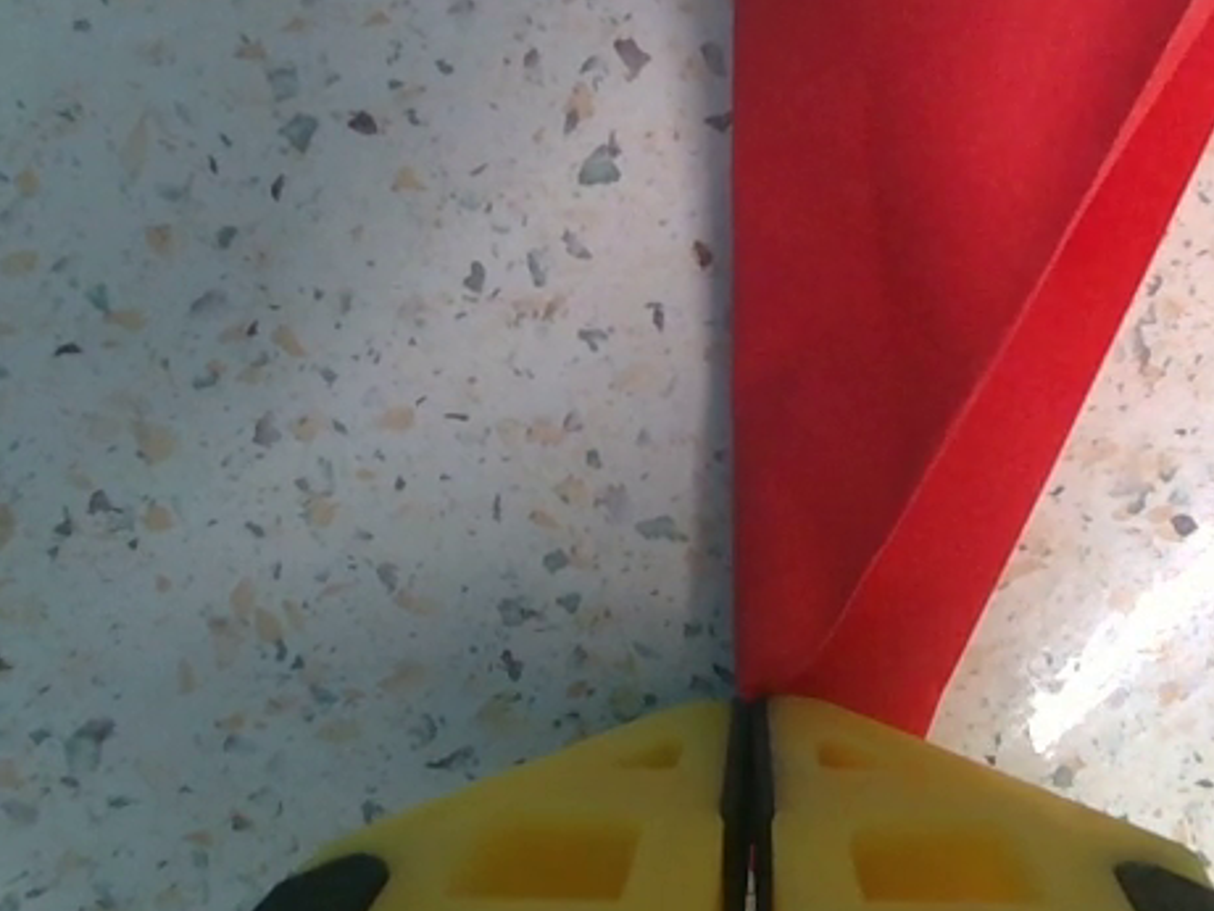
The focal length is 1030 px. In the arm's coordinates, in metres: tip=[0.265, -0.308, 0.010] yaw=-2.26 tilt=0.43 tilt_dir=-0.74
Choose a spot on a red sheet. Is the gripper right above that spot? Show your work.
Red sheet: pixel (946, 140)
Spot straight below the gripper: (748, 747)
Error right in the picture: about 0.015 m
Error up in the picture: about 0.054 m
Picture right, in the arm's axes = (cos(yaw), sin(yaw)) = (cos(-2.26), sin(-2.26)) = (-0.636, -0.772)
Picture up, in the arm's axes = (-sin(yaw), cos(yaw)) = (0.772, -0.636)
Move = error right * picture right + error up * picture up = 0.015 * (-0.636, -0.772) + 0.054 * (0.772, -0.636) = (0.032, -0.046) m
Goal = tip + move = (0.265, -0.308) + (0.032, -0.046) = (0.297, -0.354) m
Length of the move = sqrt(0.032^2 + (-0.046)^2) = 0.056 m
Lined up (within 0.02 m)? 0.056 >= 0.02, so no
